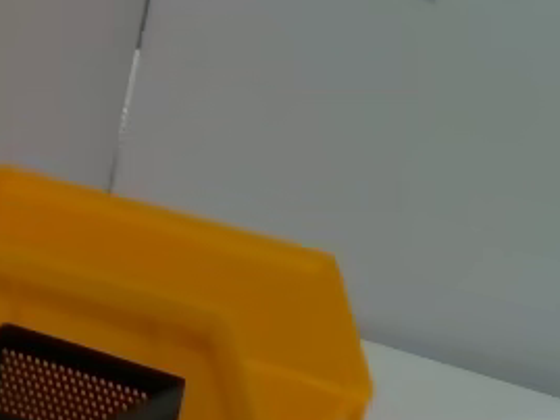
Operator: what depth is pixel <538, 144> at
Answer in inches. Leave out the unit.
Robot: 34.5
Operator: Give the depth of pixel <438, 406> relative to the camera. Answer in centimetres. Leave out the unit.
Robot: 79.4
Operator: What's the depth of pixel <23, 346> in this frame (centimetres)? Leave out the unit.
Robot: 45.6
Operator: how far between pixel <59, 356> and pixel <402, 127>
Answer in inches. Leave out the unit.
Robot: 19.4
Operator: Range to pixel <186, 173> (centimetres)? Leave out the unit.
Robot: 95.7
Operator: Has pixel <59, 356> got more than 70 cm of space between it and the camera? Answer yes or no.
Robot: No
